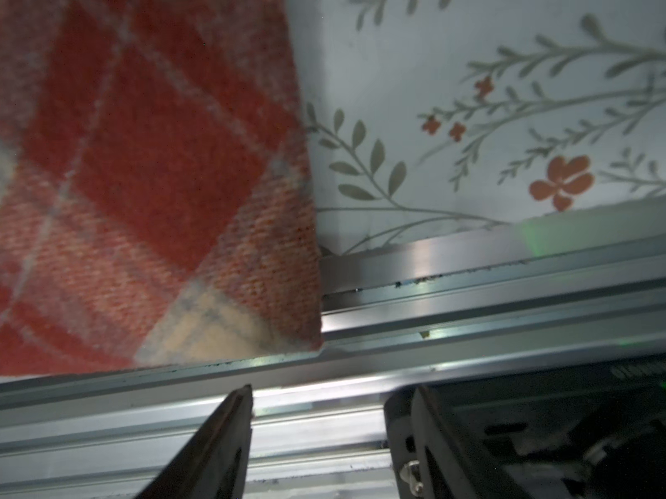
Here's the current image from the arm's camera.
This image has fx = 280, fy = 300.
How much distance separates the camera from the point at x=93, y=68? The point at x=93, y=68 lies at roughly 67 millimeters from the camera.
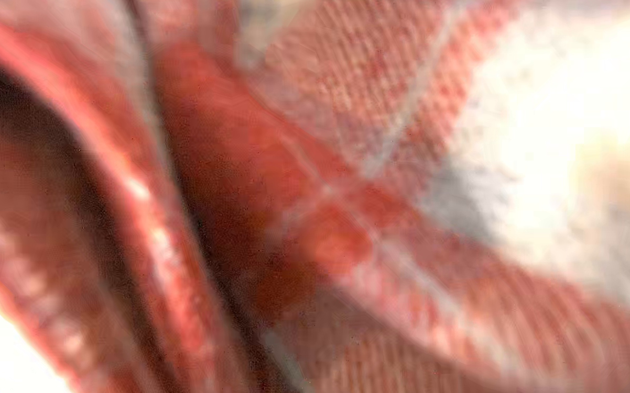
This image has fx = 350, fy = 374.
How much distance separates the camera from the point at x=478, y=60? The point at x=478, y=60 lies at roughly 63 millimeters from the camera.
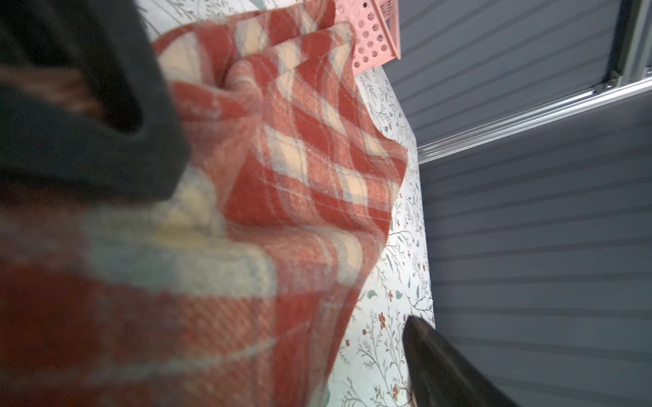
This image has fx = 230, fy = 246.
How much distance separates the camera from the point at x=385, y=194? The point at x=385, y=194 lies at roughly 305 millimeters from the camera.
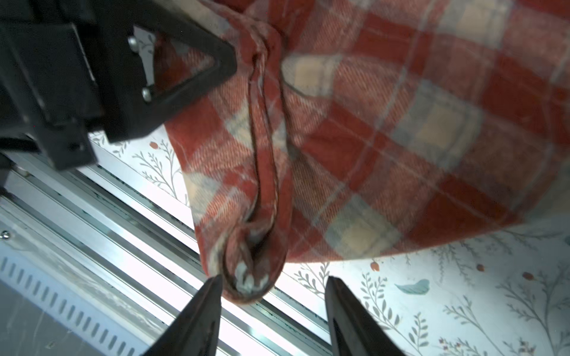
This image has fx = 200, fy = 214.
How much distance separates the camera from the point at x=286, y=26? The point at x=286, y=26 lies at roughly 154 millimeters from the camera.
